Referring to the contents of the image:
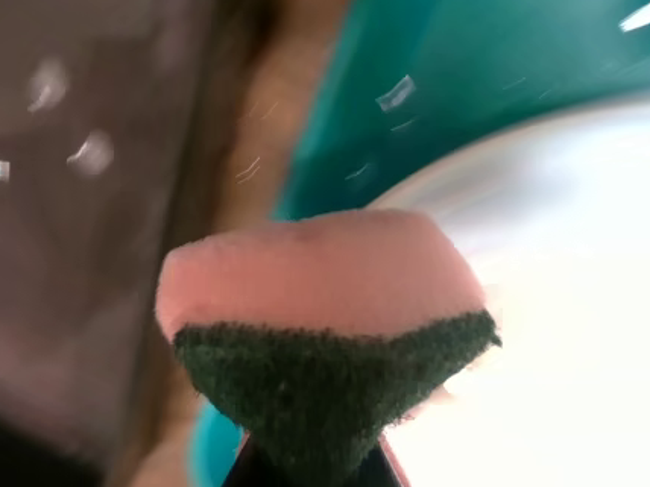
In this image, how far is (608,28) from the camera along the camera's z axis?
0.10 metres

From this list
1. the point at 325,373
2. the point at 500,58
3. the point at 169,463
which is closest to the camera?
the point at 325,373

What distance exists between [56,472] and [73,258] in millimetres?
103

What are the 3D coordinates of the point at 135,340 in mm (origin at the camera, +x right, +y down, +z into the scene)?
(-63, 32, 161)

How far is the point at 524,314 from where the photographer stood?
0.415 ft

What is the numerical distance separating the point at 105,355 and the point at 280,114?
0.343 ft

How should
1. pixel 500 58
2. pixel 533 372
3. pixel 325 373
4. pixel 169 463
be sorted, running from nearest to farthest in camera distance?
pixel 325 373 < pixel 500 58 < pixel 533 372 < pixel 169 463

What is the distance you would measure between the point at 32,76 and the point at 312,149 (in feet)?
0.27

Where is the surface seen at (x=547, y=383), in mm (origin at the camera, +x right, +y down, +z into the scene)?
(59, 37, 132)

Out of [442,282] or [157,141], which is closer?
[442,282]

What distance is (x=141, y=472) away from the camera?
186mm

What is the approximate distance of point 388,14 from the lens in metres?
0.11

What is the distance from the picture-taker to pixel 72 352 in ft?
0.56

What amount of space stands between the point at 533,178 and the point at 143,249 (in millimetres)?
109

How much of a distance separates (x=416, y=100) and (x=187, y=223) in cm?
7.1

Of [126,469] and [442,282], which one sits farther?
[126,469]

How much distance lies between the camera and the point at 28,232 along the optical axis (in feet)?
0.51

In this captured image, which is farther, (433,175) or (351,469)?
(433,175)

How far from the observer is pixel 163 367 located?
6.40 inches

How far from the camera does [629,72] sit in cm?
10.4

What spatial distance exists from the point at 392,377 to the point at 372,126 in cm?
7.1

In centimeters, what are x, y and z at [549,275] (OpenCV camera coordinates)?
(5.4, 0.8, 12.1)

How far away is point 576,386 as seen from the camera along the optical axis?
130 mm
